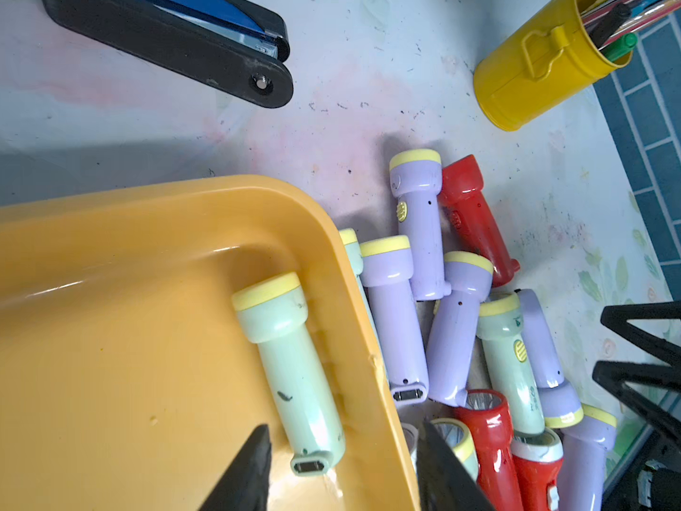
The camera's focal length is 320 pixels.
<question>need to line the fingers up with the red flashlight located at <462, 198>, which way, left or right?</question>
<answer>right</answer>
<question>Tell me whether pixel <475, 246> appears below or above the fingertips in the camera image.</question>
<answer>above</answer>
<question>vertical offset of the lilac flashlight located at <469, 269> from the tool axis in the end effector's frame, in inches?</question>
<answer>2.1 down</answer>
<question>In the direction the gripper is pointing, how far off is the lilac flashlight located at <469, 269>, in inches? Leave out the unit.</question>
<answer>7.0</answer>
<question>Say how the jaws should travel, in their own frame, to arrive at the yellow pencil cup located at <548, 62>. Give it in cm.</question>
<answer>19.8 to the right, then 9.8 up, then 28.7 forward</answer>
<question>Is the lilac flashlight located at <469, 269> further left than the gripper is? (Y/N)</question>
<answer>N</answer>
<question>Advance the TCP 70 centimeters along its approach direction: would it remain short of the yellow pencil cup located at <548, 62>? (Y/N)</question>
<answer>N</answer>
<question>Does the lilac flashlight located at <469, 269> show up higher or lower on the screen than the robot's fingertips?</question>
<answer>higher</answer>
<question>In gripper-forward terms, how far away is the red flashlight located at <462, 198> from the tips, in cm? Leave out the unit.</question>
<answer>22.4</answer>
